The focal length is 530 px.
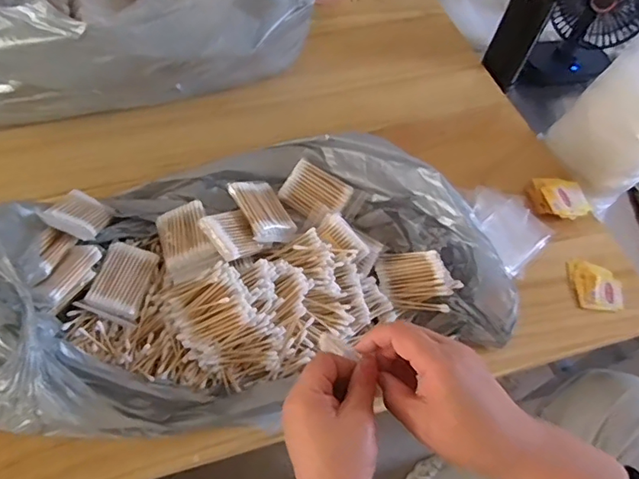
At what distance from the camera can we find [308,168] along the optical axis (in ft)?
2.037

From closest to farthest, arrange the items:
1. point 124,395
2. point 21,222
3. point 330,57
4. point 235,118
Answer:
point 124,395, point 21,222, point 235,118, point 330,57

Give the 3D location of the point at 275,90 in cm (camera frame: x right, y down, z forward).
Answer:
(-6.6, -22.4, 79.7)

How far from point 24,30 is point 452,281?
48.6 centimetres

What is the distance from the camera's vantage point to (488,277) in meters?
0.594

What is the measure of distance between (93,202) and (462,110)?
1.778ft

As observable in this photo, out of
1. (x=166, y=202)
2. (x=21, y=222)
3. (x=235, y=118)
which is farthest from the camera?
(x=235, y=118)

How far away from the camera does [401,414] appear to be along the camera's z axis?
39.5cm

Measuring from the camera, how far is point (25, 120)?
2.186 feet

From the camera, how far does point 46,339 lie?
1.484 feet

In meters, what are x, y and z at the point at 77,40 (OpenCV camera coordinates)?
(-0.210, -0.173, 0.448)

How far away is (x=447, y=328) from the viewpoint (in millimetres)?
596

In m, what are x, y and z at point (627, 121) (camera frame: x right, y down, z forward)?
(0.378, -0.145, 0.684)

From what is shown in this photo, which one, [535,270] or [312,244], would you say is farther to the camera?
[535,270]

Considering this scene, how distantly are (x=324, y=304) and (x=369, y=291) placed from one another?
0.195 feet

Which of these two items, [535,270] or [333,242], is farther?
[535,270]

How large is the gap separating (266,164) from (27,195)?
12.59 inches

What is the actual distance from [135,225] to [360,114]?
38.2cm

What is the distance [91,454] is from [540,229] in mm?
573

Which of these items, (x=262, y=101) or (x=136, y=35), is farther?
(x=262, y=101)

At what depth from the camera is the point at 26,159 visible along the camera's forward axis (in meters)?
0.670

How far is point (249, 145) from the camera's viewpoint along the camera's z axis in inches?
29.99

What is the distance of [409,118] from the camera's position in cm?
80.7
